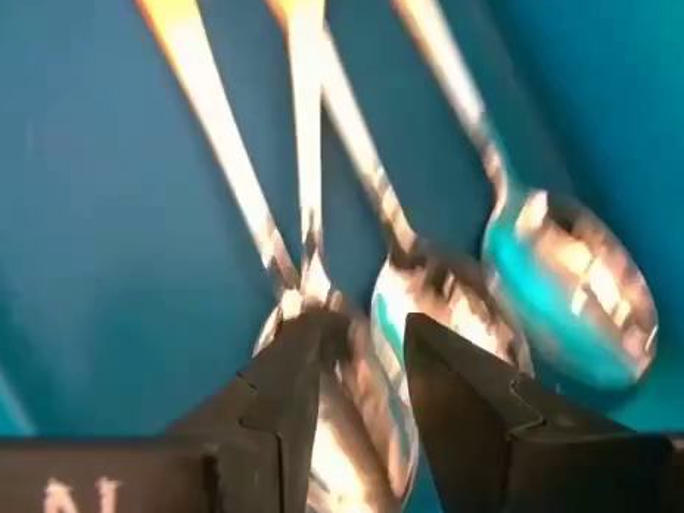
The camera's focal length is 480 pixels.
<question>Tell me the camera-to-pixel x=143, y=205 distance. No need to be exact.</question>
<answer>13 cm</answer>
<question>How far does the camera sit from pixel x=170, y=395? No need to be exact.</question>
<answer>14 cm</answer>
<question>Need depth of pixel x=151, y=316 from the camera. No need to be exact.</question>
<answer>13 cm</answer>
